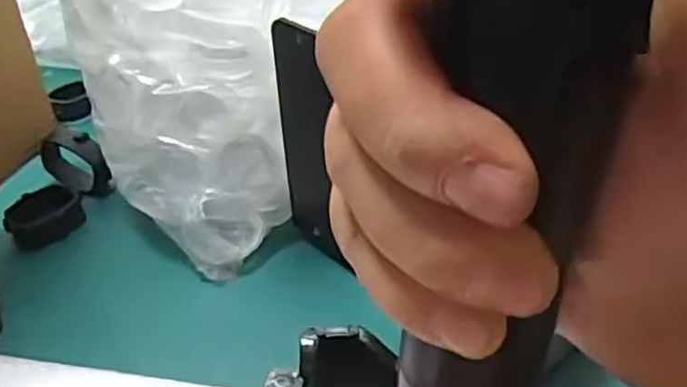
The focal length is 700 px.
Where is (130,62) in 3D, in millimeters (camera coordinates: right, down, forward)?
(-125, -76, 409)

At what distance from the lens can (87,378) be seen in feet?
1.150

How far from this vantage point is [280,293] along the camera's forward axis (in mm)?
427

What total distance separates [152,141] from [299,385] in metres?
0.195

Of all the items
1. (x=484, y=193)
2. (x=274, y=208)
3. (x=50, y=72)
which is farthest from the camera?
(x=50, y=72)

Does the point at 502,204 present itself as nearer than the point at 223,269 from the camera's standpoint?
Yes

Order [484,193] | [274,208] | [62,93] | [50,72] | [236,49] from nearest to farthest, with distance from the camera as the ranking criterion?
[484,193] < [236,49] < [274,208] < [62,93] < [50,72]

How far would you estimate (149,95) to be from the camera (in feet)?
1.331

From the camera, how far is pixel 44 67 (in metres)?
0.662

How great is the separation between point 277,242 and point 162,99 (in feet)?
0.359

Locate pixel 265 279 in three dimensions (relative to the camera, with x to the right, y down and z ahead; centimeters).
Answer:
(-4.7, 5.2, 42.3)

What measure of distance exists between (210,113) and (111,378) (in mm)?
154

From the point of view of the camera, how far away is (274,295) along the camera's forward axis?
1.402ft

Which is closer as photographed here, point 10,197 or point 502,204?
point 502,204

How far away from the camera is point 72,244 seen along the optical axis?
1.538 ft

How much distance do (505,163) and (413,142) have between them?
0.051ft

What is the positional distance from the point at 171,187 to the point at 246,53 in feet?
0.309

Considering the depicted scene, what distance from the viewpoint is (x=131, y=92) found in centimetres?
41.2

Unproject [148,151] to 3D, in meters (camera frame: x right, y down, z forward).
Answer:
(-0.118, -0.025, 0.423)

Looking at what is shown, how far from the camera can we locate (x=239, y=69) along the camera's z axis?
1.325 feet

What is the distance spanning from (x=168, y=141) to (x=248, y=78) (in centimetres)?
6.1

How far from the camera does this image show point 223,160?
0.420 m

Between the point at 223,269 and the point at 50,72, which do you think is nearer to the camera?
the point at 223,269
